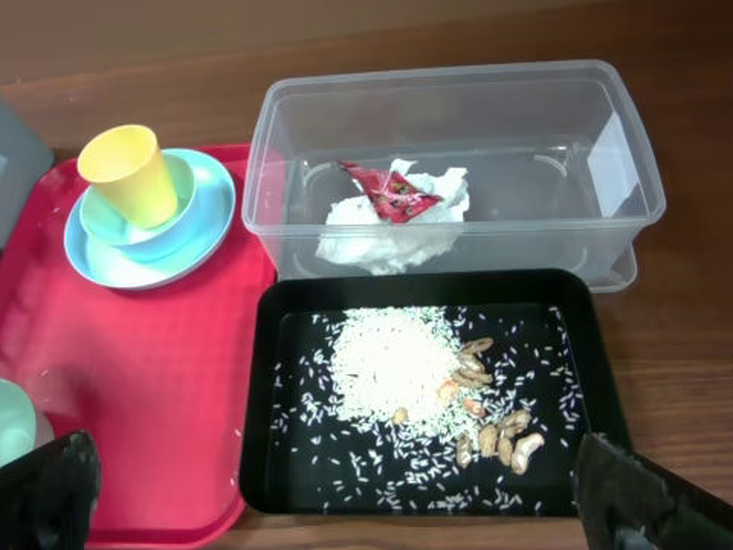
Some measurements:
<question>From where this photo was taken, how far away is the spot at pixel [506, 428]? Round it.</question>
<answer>39 centimeters.</answer>
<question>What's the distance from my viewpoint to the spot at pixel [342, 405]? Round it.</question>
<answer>40 centimeters.</answer>
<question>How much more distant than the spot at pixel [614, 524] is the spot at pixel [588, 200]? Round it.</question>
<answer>39 centimeters.</answer>
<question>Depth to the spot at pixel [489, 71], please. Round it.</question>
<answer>46 centimeters.</answer>
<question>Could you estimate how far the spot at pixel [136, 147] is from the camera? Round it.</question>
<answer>46 centimeters.</answer>
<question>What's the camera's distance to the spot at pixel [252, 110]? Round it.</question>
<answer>61 centimeters.</answer>
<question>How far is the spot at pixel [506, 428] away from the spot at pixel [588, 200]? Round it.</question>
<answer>23 centimeters.</answer>
